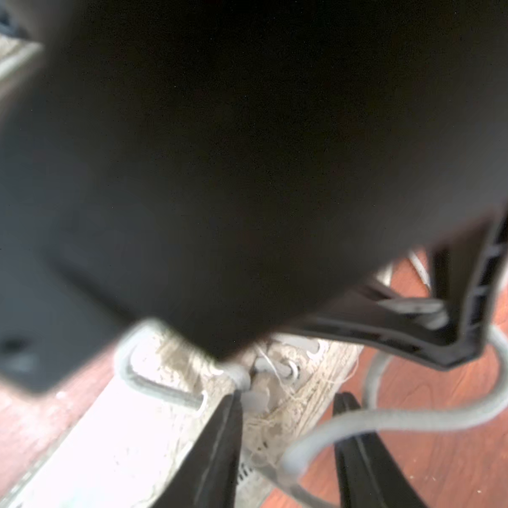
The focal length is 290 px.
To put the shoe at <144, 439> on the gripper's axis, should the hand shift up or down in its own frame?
down

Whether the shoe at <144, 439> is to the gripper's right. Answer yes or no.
no

